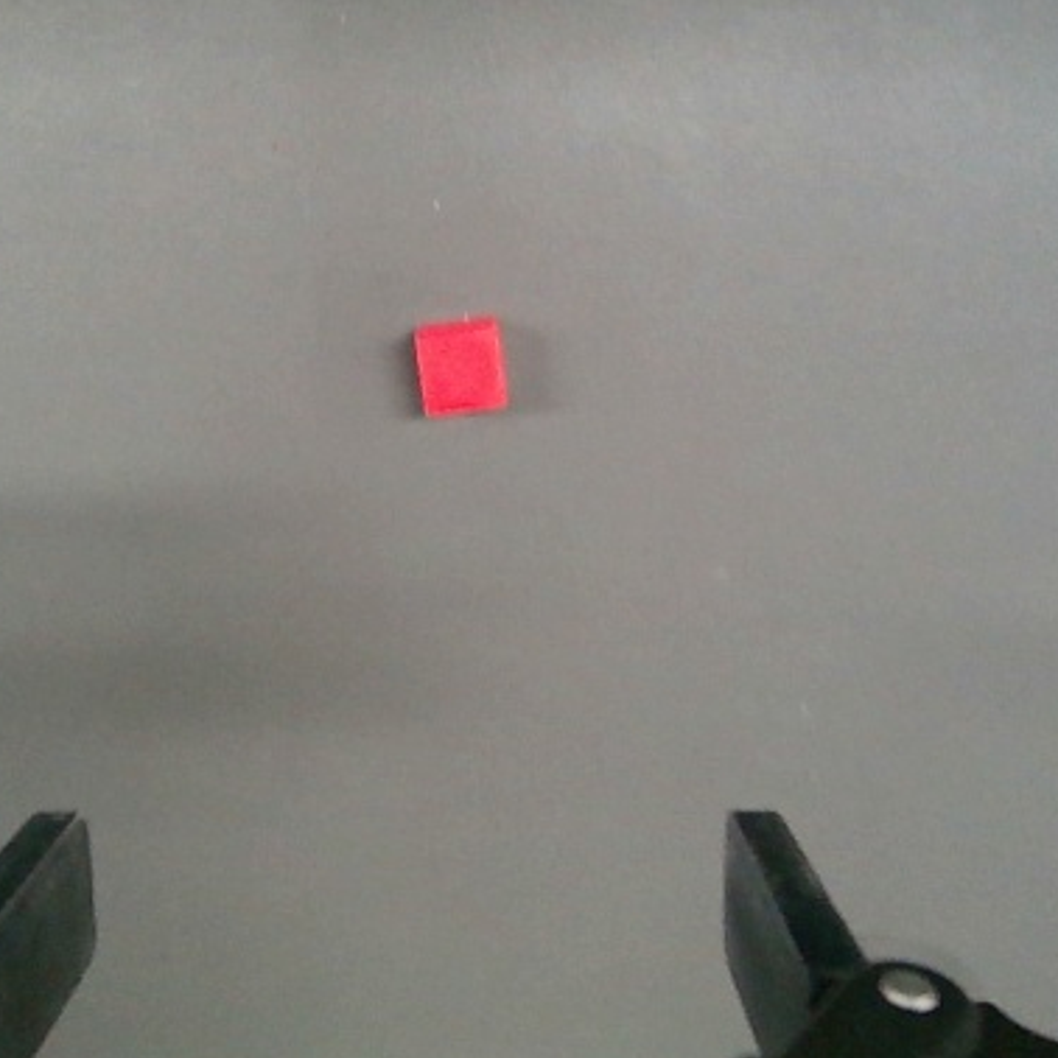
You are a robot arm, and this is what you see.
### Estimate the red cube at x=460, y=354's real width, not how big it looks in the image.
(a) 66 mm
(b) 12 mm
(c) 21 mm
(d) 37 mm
(d)

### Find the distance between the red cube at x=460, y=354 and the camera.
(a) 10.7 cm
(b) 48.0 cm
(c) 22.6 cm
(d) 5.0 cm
(b)

